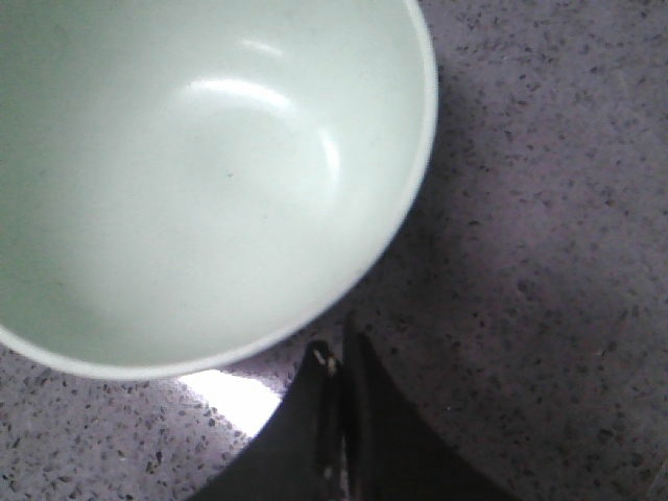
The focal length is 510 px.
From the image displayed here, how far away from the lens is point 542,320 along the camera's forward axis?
0.512 ft

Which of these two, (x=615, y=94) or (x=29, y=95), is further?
(x=615, y=94)

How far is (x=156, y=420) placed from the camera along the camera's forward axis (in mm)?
161

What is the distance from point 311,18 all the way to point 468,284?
95 millimetres

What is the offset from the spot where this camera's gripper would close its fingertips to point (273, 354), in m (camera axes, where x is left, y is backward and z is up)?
(0.021, -0.045, -0.005)

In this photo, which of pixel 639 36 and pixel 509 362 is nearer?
pixel 509 362

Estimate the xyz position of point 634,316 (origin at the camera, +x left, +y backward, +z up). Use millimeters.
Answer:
(-90, -153, -23)

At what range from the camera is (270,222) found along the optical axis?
168 mm

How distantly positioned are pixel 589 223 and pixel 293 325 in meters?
0.107

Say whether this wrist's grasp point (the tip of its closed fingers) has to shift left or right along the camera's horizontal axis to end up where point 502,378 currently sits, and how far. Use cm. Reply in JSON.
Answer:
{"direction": "right", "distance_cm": 4.8}

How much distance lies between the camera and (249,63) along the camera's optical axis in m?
0.174

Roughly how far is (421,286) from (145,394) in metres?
0.094

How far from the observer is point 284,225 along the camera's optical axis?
16.7 centimetres

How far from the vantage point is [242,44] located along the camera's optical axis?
0.560 feet

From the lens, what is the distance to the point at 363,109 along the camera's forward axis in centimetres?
15.7

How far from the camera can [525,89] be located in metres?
0.177

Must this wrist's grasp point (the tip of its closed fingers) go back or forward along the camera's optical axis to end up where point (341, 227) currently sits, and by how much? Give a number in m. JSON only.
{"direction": "forward", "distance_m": 0.044}

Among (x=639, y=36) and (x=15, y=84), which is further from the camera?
(x=639, y=36)

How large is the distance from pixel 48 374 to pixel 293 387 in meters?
0.117

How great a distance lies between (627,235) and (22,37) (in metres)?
0.187

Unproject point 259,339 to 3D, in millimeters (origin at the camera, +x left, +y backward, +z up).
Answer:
(15, -106, -21)

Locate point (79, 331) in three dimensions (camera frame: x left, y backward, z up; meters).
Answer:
(0.061, -0.125, -0.022)

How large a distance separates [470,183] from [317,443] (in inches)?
4.62

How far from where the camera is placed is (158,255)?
0.163 m

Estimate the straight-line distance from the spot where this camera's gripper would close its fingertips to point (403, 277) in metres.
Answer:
0.055
